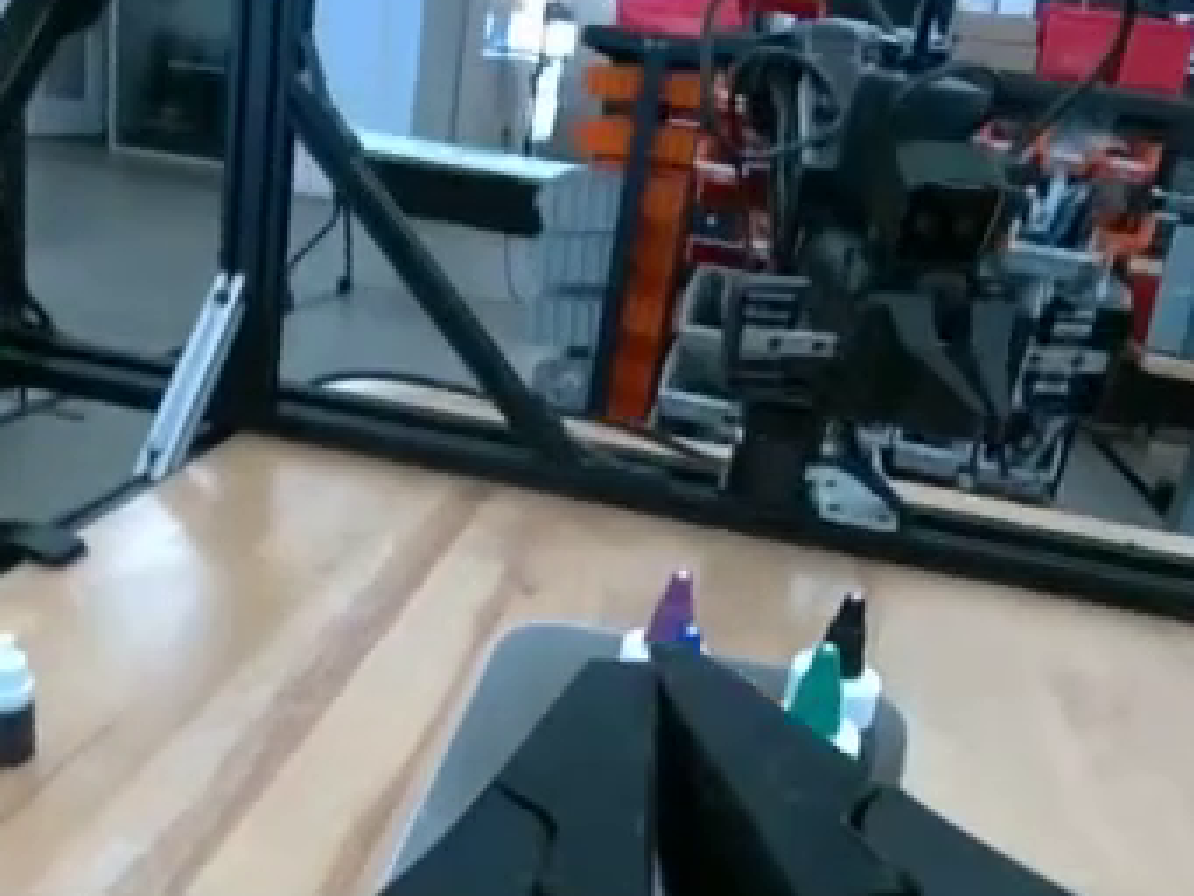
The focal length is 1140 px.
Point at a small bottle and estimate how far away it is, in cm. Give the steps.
Position in the image: (8, 677)
Edges: (7, 635), (7, 764)
Span in the image = 764 - 635 = 129 px
True span ≈ 4.7 cm
Depth = focal length × true span / span in the image = 1140 × 4.7 / 129 = 41.5 cm
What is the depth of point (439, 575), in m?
0.610
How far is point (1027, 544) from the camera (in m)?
0.746
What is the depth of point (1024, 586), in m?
0.706
